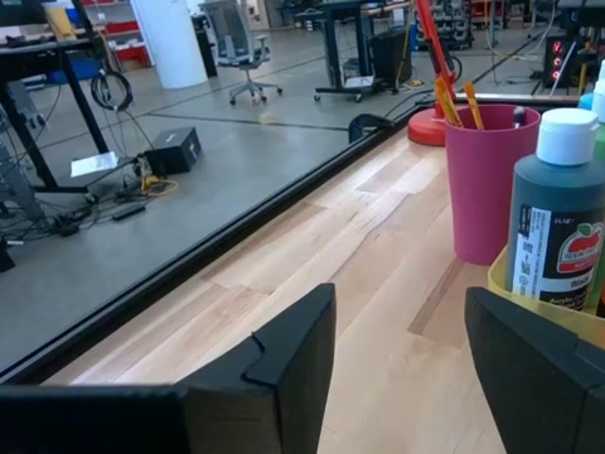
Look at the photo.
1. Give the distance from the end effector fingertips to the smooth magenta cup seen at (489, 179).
24 centimetres
